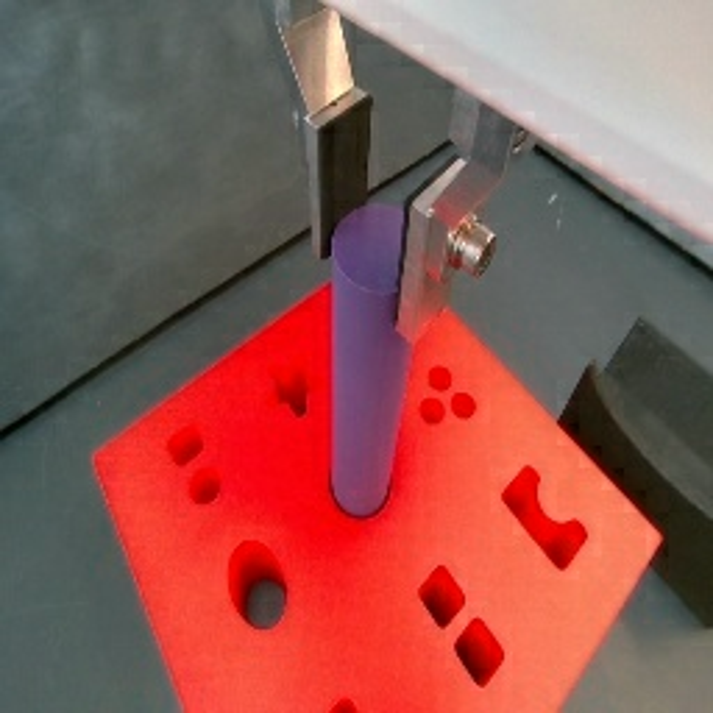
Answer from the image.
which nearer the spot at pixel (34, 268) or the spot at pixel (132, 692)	The spot at pixel (132, 692)
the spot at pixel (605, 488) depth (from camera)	0.25 m
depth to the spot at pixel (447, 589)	0.23 m
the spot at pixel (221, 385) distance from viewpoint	0.28 m
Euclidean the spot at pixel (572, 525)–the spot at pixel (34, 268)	0.38 m
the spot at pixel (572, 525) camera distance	0.24 m
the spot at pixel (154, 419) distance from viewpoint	0.26 m
